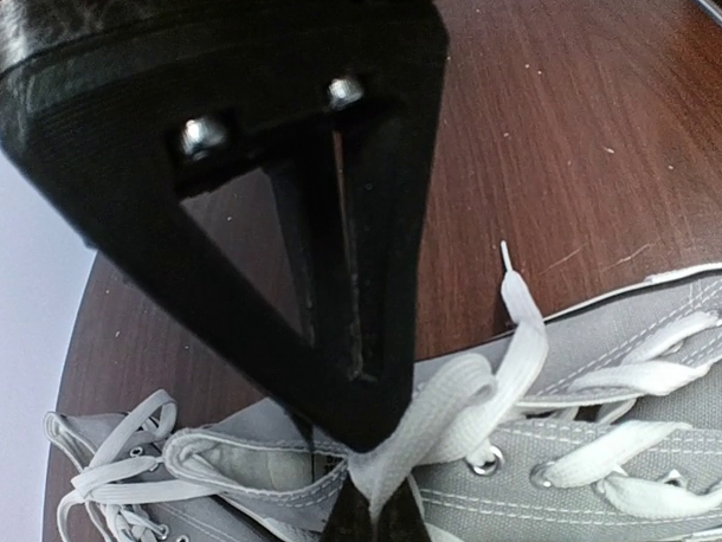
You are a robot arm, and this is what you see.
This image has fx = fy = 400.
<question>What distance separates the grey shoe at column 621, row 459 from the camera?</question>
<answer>approx. 2.8 inches</answer>
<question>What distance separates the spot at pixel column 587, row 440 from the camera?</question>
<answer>approx. 3.0 inches</answer>
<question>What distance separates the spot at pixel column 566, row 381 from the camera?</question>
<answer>approx. 3.9 inches</answer>
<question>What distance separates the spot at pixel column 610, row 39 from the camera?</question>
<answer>approx. 7.4 inches</answer>
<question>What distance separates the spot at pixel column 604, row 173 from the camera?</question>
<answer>approx. 6.2 inches</answer>
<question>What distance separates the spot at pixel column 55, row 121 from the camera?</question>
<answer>approx. 1.2 inches</answer>
